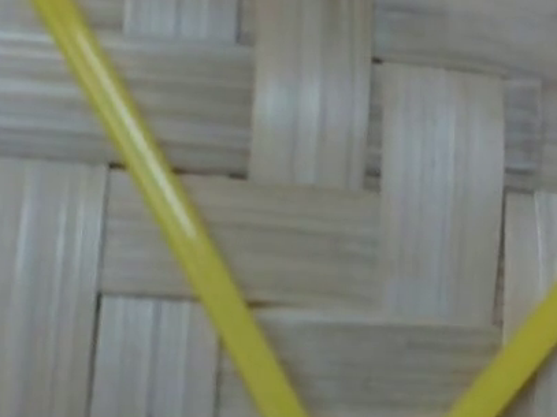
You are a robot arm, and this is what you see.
<question>what depth is pixel column 177, row 375 at</question>
<answer>~114 millimetres.</answer>
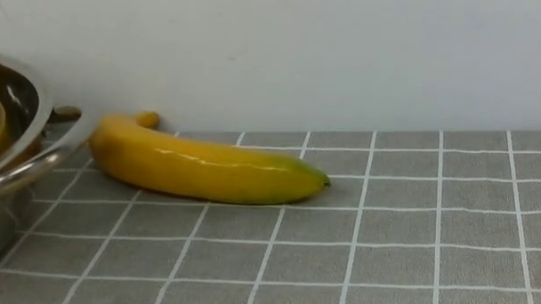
<question>what depth is pixel column 275, row 41 at</question>
<answer>~566 millimetres.</answer>
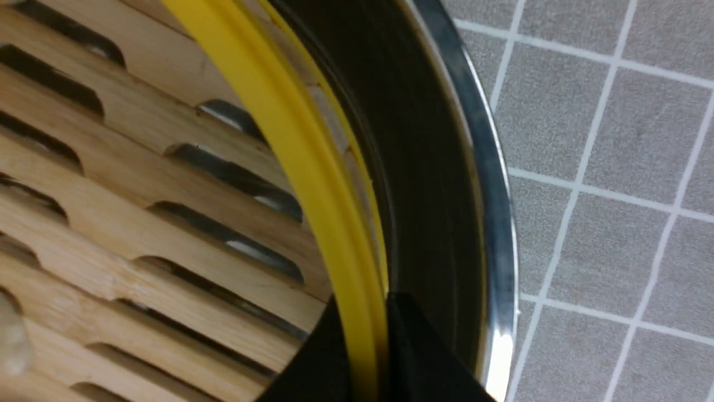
<question>what depth is pixel column 691, row 297 at</question>
<answer>~198 millimetres.</answer>
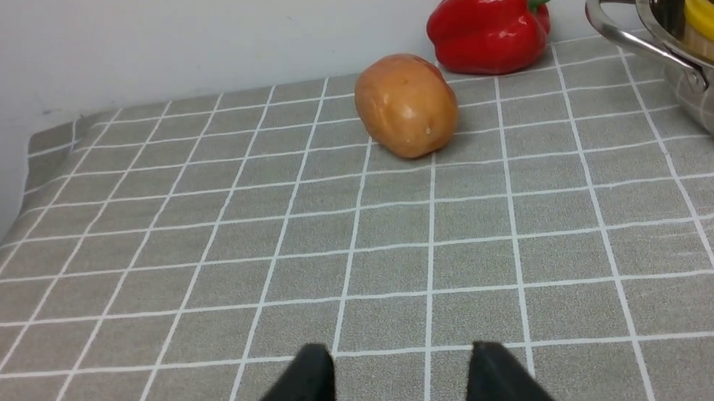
<question>what depth is pixel column 300, row 186 at</question>
<answer>~444 millimetres.</answer>
